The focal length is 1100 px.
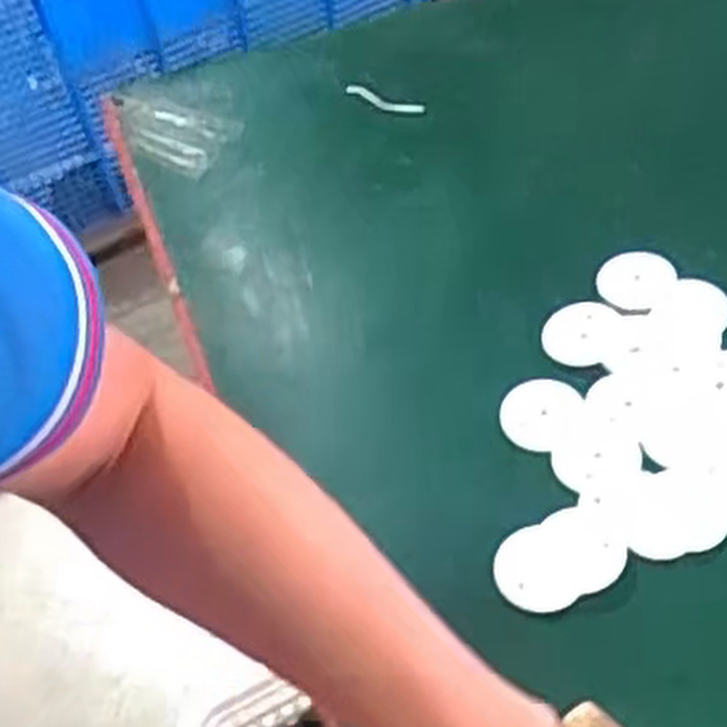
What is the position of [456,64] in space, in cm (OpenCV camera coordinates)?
(7.1, -22.0, 81.4)

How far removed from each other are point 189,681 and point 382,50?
0.597 meters

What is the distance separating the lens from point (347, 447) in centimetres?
62.4

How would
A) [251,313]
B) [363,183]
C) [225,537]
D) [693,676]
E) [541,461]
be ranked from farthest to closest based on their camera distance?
[363,183] > [251,313] > [541,461] > [693,676] > [225,537]

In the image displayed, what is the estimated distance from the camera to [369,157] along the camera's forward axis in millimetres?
779

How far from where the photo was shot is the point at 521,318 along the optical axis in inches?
26.18

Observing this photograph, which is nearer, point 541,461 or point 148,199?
point 541,461

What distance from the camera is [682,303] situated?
0.654 metres

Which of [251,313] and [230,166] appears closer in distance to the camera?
[251,313]

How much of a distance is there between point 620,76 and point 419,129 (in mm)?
161

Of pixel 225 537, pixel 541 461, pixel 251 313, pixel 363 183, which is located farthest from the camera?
pixel 363 183

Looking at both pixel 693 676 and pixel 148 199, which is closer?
pixel 693 676

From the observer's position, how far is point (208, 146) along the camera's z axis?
0.776 meters

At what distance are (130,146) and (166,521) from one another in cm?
41.5

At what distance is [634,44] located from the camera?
32.41 inches

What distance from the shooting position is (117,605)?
1.045 meters

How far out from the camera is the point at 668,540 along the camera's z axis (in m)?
0.555

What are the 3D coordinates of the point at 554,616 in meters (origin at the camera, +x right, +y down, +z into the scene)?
(0.096, 0.126, 0.539)

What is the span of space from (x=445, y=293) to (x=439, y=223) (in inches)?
3.07

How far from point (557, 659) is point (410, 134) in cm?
40.8

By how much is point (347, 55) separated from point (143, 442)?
46.8cm

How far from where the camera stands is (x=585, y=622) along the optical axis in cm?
53.6

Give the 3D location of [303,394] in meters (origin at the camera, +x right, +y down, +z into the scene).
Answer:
(-0.033, 0.018, 0.656)
